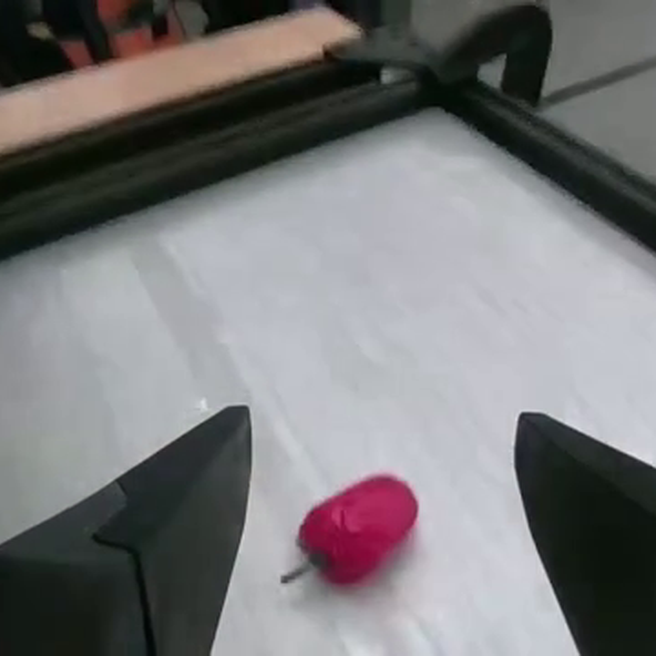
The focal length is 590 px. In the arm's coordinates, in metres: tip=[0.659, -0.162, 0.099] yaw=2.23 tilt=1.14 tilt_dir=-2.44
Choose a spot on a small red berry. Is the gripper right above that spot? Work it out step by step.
Small red berry: at (359, 529)
Where the gripper would land: (403, 612)
Offset right in the picture: about -0.011 m
Offset up in the picture: about 0.017 m
Picture right, in the arm's axes = (cos(yaw), sin(yaw)) = (cos(2.23), sin(2.23)) = (-0.612, 0.790)
Picture up, in the arm's axes = (-sin(yaw), cos(yaw)) = (-0.790, -0.612)
Move = offset right * picture right + offset up * picture up = -0.011 * (-0.612, 0.790) + 0.017 * (-0.790, -0.612) = (-0.007, -0.019) m
Goal = tip + move = (0.659, -0.162) + (-0.007, -0.019) = (0.652, -0.181) m
Length of the move = sqrt((-0.007)^2 + (-0.019)^2) = 0.02025 m
Lined up (within 0.02 m)? 0.02025 >= 0.02, so no
